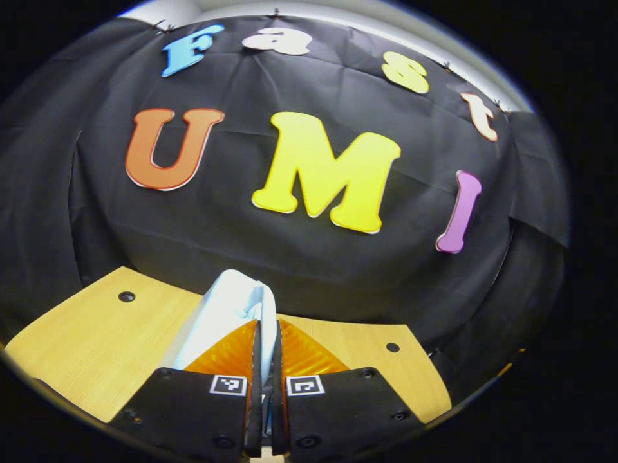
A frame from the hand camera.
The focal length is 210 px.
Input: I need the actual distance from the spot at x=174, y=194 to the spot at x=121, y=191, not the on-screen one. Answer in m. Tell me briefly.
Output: roughly 0.210 metres
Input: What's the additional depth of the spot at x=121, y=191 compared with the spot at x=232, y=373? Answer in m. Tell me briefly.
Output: Around 0.343 metres deeper.
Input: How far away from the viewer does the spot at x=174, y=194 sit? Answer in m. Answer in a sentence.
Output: The spot at x=174, y=194 sits about 0.440 metres away.
